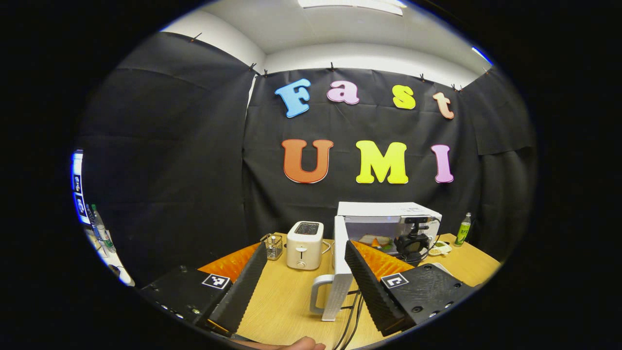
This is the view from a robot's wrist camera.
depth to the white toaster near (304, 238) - 18.8 inches
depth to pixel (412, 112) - 32.1 inches
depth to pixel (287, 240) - 18.9 inches
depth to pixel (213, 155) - 29.4 inches
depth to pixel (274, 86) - 38.2 inches
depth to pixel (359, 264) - 4.0 inches
